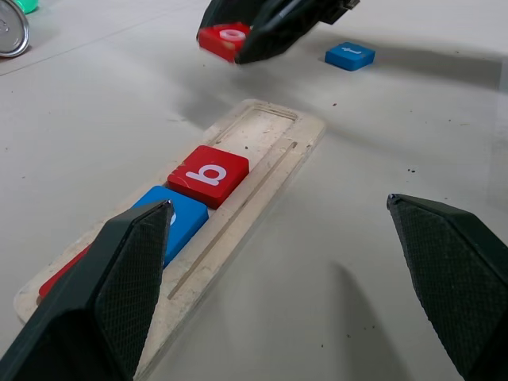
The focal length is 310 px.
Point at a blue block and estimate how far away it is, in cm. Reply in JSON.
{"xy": [348, 55], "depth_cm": 25.5}
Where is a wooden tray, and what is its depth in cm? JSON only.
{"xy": [279, 136], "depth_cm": 19.3}
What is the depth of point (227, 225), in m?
0.141
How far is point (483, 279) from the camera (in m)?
0.062
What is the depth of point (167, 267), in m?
0.124
